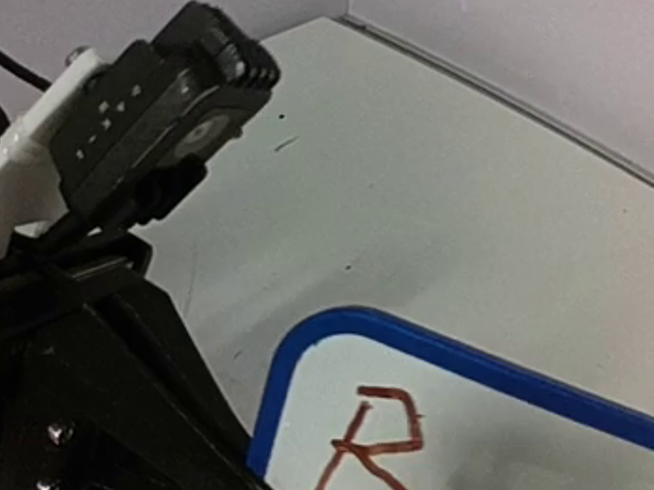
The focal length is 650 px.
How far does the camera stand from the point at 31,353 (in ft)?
0.461

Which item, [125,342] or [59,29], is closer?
[125,342]

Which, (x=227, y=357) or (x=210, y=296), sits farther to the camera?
(x=210, y=296)

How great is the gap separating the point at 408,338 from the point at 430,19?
56.6 centimetres

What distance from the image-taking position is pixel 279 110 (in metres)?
0.548

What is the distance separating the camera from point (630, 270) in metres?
0.419

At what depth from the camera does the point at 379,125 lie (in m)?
0.534

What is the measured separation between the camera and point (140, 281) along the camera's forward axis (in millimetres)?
182

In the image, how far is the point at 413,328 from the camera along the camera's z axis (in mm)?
134

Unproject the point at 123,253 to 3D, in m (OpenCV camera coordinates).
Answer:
(-0.067, 0.003, 0.206)

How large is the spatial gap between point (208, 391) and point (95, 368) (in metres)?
0.034

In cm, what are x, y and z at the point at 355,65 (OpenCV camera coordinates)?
(2.6, -17.3, 60.7)

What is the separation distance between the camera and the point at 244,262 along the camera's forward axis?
1.383 feet

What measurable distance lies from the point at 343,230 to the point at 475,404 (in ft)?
1.045

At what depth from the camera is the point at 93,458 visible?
16.3 cm

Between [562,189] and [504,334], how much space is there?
0.515 ft

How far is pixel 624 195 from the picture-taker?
0.476 metres

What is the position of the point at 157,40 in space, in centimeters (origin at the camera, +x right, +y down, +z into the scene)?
(-3.7, -4.4, 13.3)

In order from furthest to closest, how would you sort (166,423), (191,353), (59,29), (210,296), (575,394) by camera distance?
1. (59,29)
2. (210,296)
3. (191,353)
4. (166,423)
5. (575,394)

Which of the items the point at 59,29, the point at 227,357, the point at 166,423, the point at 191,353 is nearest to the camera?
the point at 166,423

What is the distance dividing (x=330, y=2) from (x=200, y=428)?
619 mm

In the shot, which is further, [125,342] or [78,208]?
[125,342]

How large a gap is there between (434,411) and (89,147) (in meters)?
0.093
